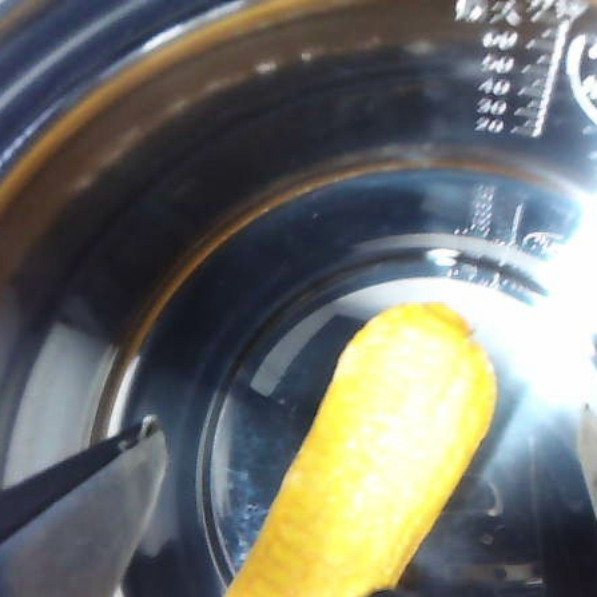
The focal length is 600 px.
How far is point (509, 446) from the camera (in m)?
0.199
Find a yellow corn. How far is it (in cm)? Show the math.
Location: (402, 420)
Edges: (295, 459), (430, 526)
Apparent size = √((430 − 295)² + (526 − 459)²) = 151 px
Actual size ≈ 3.5 cm
Depth = focal length × actual size ÷ apparent size = 600 × 3.5 ÷ 151 = 13.9 cm
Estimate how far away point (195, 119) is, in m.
0.153
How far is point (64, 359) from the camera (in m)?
0.161
